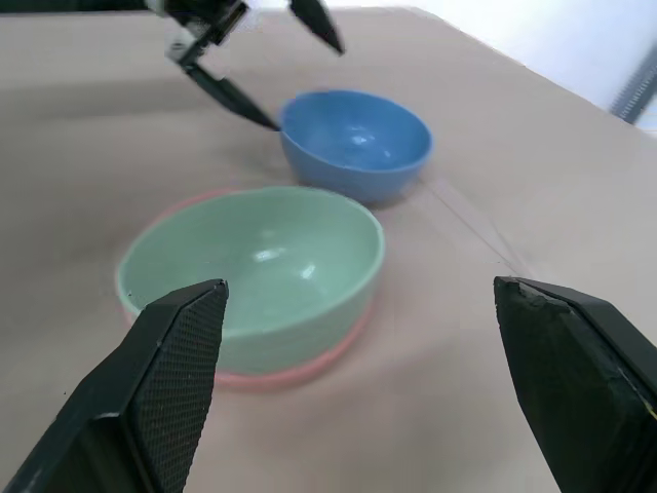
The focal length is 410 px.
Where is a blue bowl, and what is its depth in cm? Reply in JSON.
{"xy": [354, 144], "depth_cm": 39.3}
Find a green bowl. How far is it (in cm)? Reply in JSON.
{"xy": [298, 252], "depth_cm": 27.9}
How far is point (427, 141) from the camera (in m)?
0.367
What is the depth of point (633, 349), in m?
0.062
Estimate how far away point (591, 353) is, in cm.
6.4
